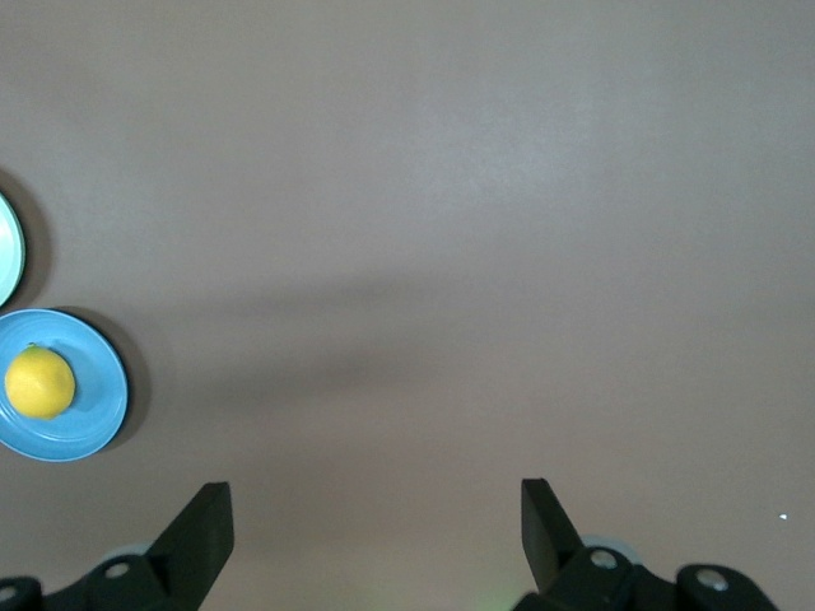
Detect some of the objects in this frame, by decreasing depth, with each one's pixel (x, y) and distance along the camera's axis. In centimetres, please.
1. blue plate: [96, 414]; 62.8 cm
2. blue plate: [12, 239]; 58.7 cm
3. yellow lemon: [40, 383]; 56.9 cm

